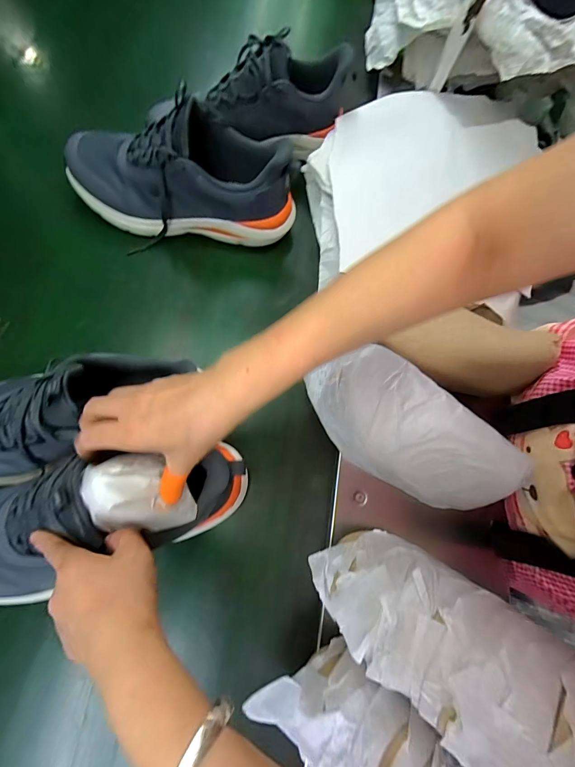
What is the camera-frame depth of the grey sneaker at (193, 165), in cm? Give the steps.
Opposite edges: (64, 148), (292, 171)
Real span across the view ≈ 32.3 cm
Span in pixels = √((292 − 64)² + (171 − 148)²) = 229 px
Focal length ≈ 340 px
Depth = focal length × real span ÷ span in pixels = 340 × 32.3 ÷ 229 = 48.0 cm
